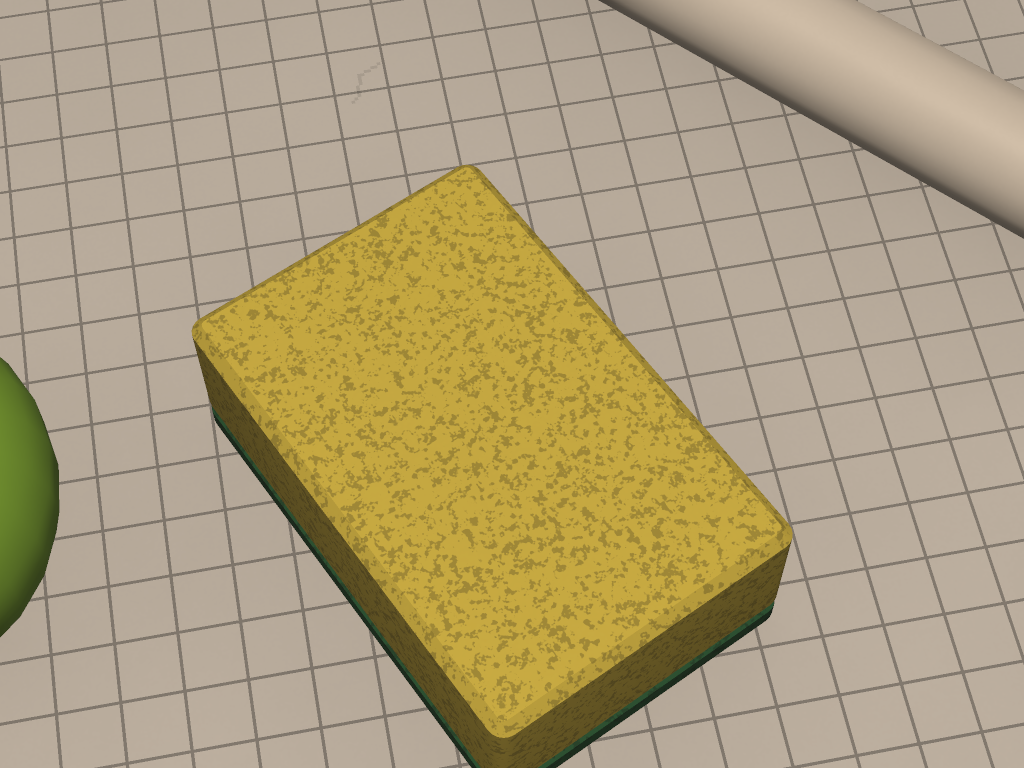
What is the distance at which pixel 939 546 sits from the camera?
37.3cm

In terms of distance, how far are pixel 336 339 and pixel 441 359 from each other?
1.9 cm

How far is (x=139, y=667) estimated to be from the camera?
0.362 meters

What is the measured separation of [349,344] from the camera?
1.163ft

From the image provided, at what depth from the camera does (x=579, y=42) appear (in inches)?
16.91

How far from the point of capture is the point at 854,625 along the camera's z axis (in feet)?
1.199

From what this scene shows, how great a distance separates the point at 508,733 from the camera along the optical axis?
12.67 inches

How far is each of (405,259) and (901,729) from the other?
0.119 m

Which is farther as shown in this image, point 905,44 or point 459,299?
point 905,44

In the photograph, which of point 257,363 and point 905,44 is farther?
point 905,44

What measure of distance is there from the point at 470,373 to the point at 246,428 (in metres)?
0.041

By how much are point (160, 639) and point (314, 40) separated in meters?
0.136

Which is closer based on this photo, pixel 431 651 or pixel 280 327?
pixel 431 651

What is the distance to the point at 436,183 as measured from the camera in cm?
37.1

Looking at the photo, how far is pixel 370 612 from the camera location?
0.354 meters

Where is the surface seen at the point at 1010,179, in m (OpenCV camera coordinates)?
(0.094, -0.038, 0.388)

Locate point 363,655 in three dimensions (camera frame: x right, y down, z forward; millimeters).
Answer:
(-26, 48, 363)

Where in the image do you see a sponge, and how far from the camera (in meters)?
(491, 473), 0.342 meters
